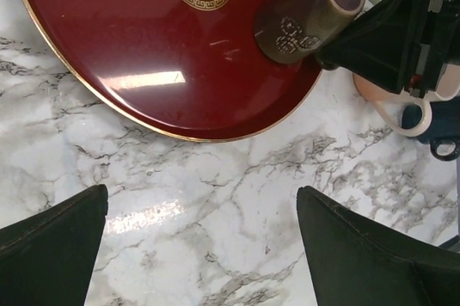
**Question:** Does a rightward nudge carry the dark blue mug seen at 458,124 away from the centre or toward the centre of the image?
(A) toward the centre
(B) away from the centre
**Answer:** (B) away from the centre

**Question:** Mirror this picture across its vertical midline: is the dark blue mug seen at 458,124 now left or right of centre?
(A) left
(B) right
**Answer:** (A) left

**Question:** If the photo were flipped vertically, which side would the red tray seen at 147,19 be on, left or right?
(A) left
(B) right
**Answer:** (A) left

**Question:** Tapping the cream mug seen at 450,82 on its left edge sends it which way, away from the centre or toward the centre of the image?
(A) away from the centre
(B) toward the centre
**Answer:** (A) away from the centre

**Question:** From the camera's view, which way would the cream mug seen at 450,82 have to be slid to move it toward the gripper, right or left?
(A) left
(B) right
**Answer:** (A) left

